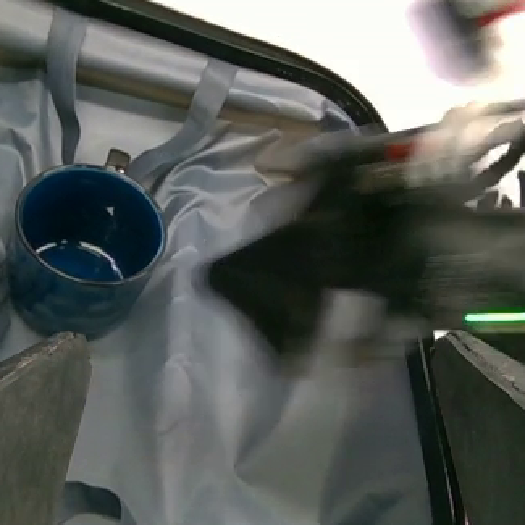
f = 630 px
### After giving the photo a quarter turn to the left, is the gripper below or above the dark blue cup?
above

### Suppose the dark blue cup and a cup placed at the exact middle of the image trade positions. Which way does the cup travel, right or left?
left

